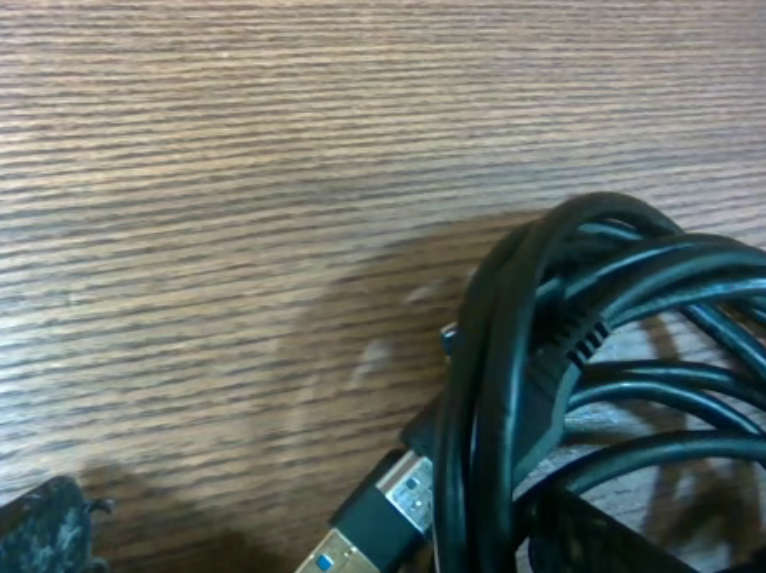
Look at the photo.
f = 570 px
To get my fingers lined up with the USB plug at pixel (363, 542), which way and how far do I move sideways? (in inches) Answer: right: 0.4 in
